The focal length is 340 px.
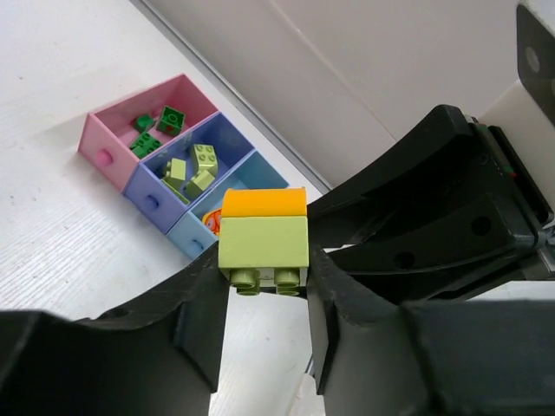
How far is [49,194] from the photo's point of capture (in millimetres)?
375

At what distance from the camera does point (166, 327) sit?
0.07 meters

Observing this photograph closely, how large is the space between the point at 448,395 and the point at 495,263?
12.3cm

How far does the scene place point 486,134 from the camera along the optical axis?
0.14m

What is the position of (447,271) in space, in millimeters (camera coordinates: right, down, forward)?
(71, 25, 144)

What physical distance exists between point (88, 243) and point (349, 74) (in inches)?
19.42

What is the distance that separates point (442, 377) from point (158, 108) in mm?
538

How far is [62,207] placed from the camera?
37.7cm

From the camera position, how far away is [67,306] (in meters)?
0.34

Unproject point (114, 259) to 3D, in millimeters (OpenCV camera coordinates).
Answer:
(-189, 53, 386)

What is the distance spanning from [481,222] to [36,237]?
398 millimetres

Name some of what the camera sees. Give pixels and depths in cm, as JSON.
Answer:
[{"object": "yellow-green brick", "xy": [264, 243], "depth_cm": 11.8}, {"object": "orange brick", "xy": [264, 202], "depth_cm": 12.6}, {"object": "table", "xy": [61, 251], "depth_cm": 35.7}, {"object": "trays", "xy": [97, 148], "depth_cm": 39.3}]

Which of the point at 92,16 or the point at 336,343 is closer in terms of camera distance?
the point at 336,343

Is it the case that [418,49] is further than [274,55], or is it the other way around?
[274,55]

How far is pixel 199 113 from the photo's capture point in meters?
0.51

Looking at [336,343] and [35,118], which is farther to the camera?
[35,118]

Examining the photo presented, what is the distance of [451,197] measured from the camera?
0.15 meters

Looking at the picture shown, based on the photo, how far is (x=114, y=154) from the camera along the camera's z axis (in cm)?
38.5
